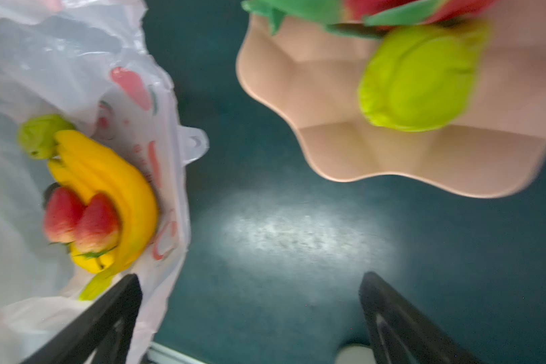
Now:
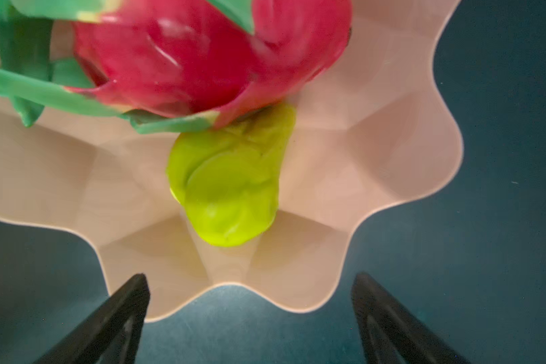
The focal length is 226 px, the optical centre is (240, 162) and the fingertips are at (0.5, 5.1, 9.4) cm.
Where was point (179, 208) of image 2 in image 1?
[356, 114]
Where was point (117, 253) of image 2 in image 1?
[310, 135]
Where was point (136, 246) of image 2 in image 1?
[321, 136]
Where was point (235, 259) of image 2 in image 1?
[405, 156]
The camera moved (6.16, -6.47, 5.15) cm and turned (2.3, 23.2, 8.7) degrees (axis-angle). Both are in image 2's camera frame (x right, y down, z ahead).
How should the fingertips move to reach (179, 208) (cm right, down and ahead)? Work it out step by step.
Same point in image 1: (356, 114)
Lens distortion: small, but non-square pixels can throw off triangulation
Depth ≈ 17.4 cm
Right of the camera ≈ -4.7 cm
Down from the camera ≈ 3.3 cm
From the fingertips = (right, down, depth) - fingertips = (-4.7, 3.3, 17.4) - (0.5, 5.1, 9.4) = (-5.2, -1.8, 8.0) cm
Would closing now pinch that exact spot? no
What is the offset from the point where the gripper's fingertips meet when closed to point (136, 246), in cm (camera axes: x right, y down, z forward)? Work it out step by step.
Same point in image 1: (321, 136)
Lens distortion: small, but non-square pixels can throw off triangulation
Depth ≈ 14.5 cm
Right of the camera ≈ -6.7 cm
Down from the camera ≈ 5.0 cm
From the fingertips = (right, down, depth) - fingertips = (-6.7, 5.0, 14.5) - (0.5, 5.1, 9.4) = (-7.2, -0.1, 5.1) cm
Would closing now pinch that exact spot? no
